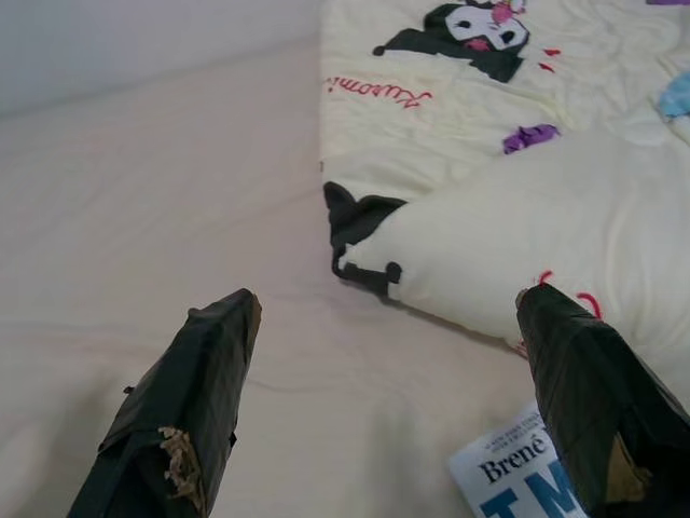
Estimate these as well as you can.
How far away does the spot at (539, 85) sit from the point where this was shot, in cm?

Approximately 50.5 centimetres.

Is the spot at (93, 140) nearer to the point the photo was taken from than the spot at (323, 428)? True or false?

false

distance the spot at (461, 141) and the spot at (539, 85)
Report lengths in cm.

About 12.9 centimetres.

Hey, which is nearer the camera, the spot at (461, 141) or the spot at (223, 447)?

That's the spot at (223, 447).

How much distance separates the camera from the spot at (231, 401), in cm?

Estimated at 8.4 centimetres.

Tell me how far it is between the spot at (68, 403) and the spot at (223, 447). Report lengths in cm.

42.9 centimetres or so.

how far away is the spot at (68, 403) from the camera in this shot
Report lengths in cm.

41.8 centimetres.

